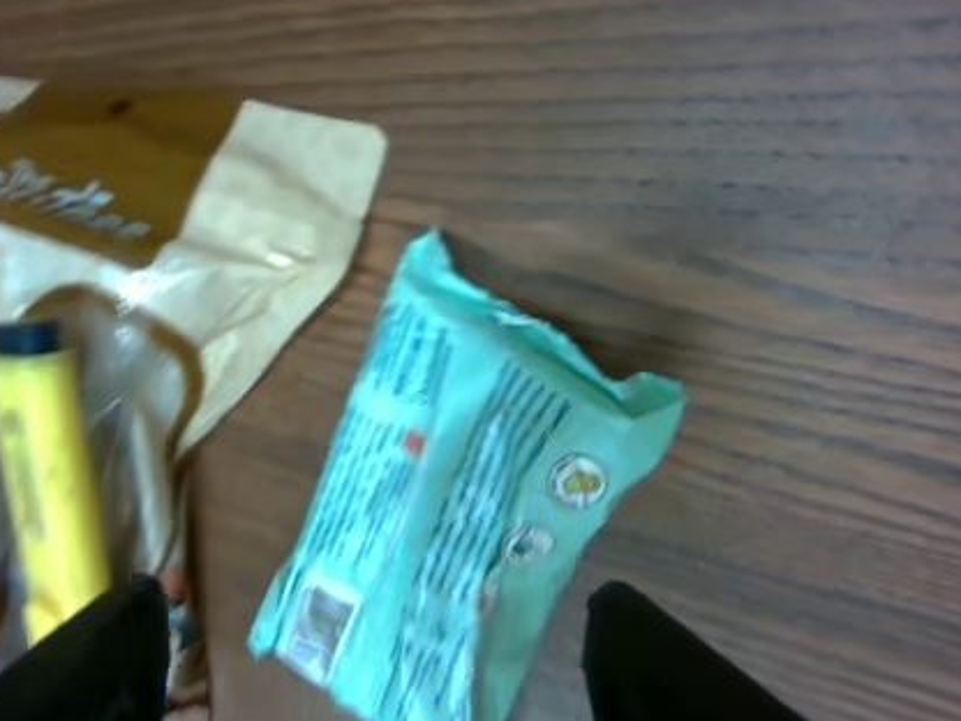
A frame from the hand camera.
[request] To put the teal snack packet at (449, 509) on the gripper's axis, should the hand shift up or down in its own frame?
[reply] In the gripper frame, the vertical direction toward the teal snack packet at (449, 509) is down.
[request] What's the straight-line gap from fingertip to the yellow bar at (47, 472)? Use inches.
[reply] Measured from the fingertips, the yellow bar at (47, 472) is 5.0 in away.
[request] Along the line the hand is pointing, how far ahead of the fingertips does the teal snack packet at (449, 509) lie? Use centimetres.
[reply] Measured along the approach axis, the fingertips are short of the teal snack packet at (449, 509) by 6.9 cm.
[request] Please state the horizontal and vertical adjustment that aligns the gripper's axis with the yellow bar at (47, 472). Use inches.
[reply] In the gripper frame, pointing the fingers straight at the yellow bar at (47, 472) calls for a shift of 3.4 in left and 1.5 in down.
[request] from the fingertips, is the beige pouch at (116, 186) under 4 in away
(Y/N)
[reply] N
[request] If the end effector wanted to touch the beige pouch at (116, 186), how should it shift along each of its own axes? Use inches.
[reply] In the tool frame, the offset from the fingertips to the beige pouch at (116, 186) is 2.8 in left, 1.0 in up and 5.0 in forward.
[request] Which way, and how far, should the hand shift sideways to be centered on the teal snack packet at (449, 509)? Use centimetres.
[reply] The side-to-side move that centers the gripper on the teal snack packet at (449, 509) is 1.5 cm right.
